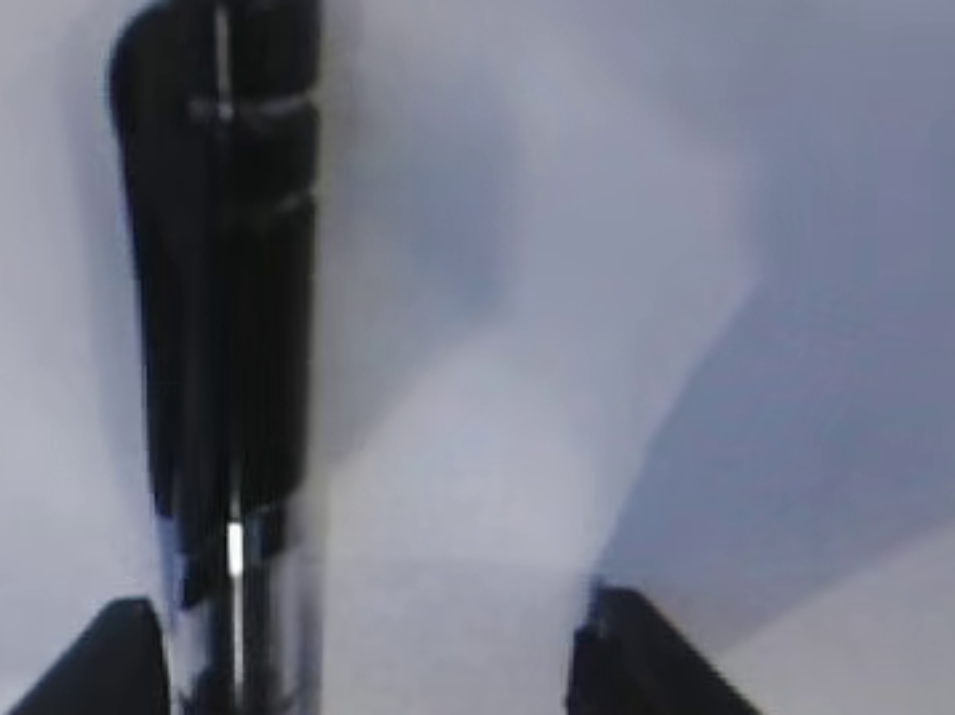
On the wrist cam picture, the pen located at x=214, y=68 is away from where the fingers aim, vertically, by 5 centimeters up.
In the left-right direction, the pen located at x=214, y=68 is displaced from the claw by 1 centimeter left.
